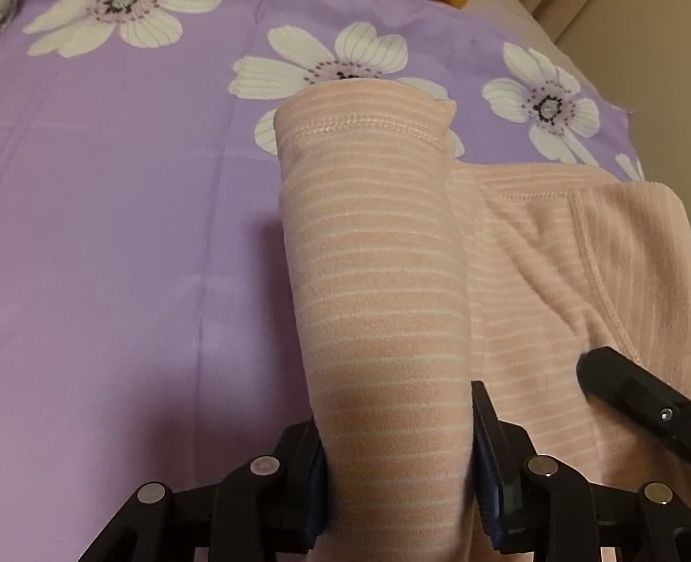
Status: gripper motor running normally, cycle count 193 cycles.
**How far would I have to move to get from the purple flowered bedsheet at 91,206 to pixel 94,163 in a straight line?**
Around 3.3 cm.

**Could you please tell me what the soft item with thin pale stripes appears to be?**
It appears to be a piece of clothing made of soft striped fabric.

**Please report the distance between the lens and pixel 203,527.**
That's 6.7 cm.

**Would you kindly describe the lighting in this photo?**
The lighting is fairly dim and warm, with soft shadows around the gripper.

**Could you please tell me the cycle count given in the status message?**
The status message gives a cycle count of 193 cycles.

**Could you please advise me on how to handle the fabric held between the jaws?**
Please hold it with a gentle but steady grip and move it slowly so it doesn't slip or snag.

